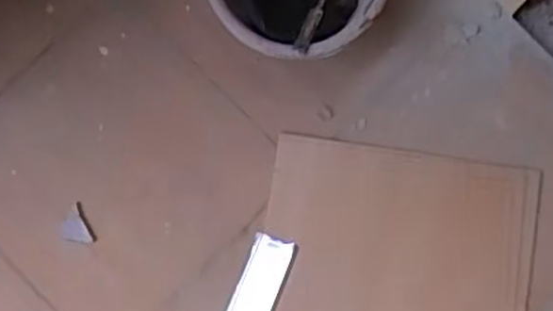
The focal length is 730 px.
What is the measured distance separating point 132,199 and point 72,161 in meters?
0.10

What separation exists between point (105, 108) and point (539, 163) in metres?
0.66

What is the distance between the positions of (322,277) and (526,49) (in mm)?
468

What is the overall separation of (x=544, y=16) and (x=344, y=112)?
0.36 m

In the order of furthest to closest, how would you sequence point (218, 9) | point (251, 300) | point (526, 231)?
point (526, 231)
point (218, 9)
point (251, 300)

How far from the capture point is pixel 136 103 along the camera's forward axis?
1.10 metres

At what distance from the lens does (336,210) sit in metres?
1.04

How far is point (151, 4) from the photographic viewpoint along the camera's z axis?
1.12 meters

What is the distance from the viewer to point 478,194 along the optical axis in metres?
1.06

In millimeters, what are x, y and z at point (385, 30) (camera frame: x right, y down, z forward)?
(167, -190, 1114)

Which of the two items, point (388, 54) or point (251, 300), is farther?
point (388, 54)

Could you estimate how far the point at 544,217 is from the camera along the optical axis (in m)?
1.08

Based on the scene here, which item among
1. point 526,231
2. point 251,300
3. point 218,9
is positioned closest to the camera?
point 251,300

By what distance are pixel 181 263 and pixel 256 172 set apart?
0.566ft

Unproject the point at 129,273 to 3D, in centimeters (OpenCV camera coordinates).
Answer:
(-21.6, 17.4, 107.4)

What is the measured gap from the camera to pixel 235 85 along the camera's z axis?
111.5 cm

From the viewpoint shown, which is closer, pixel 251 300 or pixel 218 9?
pixel 251 300

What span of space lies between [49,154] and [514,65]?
709 mm

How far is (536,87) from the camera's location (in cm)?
109.6

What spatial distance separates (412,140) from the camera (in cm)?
107.4

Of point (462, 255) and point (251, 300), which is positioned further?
point (462, 255)

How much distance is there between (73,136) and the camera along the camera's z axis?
1098 millimetres

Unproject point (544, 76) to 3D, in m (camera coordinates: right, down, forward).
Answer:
(0.408, -0.120, 1.102)
